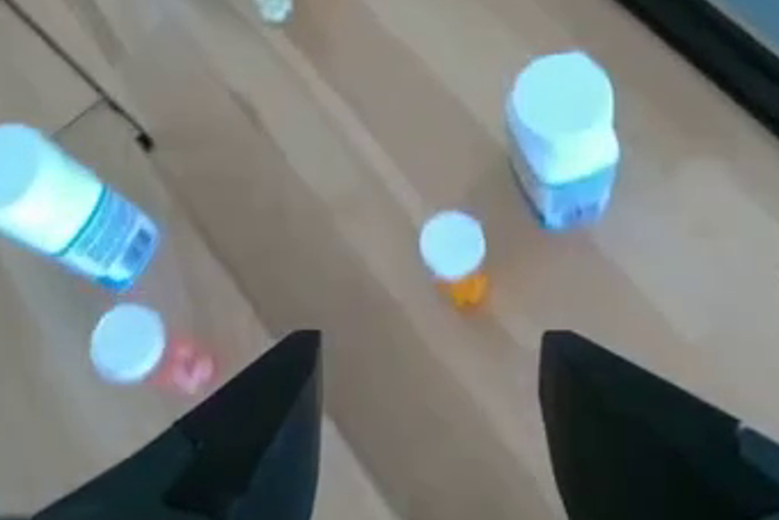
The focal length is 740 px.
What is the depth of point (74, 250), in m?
0.30
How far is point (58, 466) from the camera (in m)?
0.33
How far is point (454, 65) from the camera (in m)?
0.41
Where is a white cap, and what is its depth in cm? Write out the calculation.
Position in the image: (450, 243)
Edge pixels: (452, 211), (452, 280)
Size in the image = 280 - 211 = 69 px
Physical size: about 2.9 cm
Depth = focal length * physical size / size in the image = 740 * 2.9 / 69 = 31.1 cm
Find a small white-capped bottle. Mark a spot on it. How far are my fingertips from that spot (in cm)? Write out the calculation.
Where the fingertips would meet: pixel (437, 369), depth: about 10.9 cm
Small white-capped bottle: pixel (562, 99), depth: about 29.4 cm
Ahead = object depth - fingertip depth = 29.4 - 10.9 = 18.5 cm
Right of the fingertips: about 6.7 cm
Down from the fingertips: about -7.5 cm
Straight-line distance = sqrt(ahead^2 + right^2 + down^2) = sqrt(18.5^2 + 6.7^2 + (-7.5)^2) = 21.1 cm
